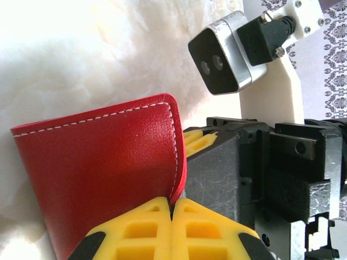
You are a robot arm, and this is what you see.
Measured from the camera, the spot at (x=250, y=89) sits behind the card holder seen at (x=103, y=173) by 6 cm.
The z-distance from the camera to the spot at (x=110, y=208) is 9 cm.
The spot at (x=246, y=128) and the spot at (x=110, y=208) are 8 cm apart.
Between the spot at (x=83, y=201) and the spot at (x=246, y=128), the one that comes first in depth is the spot at (x=83, y=201).
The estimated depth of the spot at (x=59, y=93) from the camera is 11 cm.
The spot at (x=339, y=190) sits 10 cm from the camera.
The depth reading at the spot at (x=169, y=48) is 20 cm.
